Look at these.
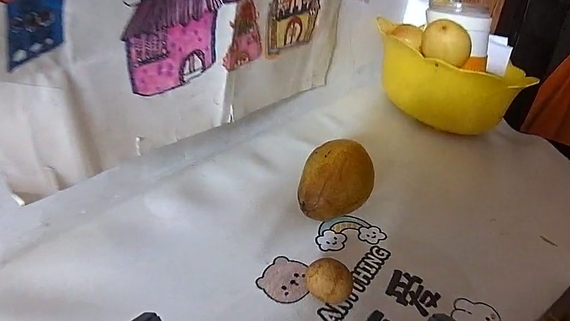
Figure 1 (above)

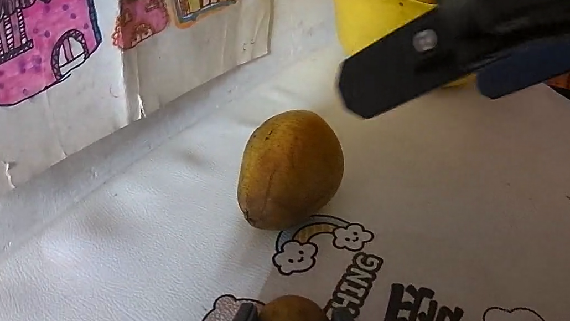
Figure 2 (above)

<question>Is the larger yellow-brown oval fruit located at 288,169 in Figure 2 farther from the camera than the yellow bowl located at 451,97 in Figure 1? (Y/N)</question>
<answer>N.</answer>
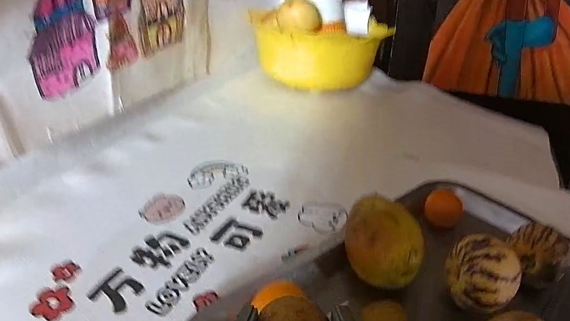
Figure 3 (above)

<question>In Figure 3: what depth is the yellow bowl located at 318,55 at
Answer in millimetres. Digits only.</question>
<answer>511</answer>
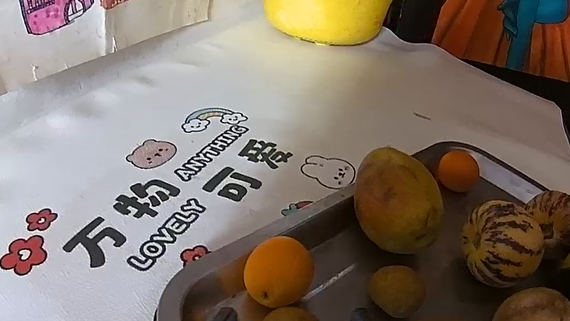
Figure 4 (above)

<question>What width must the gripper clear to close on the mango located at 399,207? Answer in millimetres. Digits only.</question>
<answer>53</answer>
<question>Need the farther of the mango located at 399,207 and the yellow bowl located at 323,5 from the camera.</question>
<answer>yellow bowl</answer>
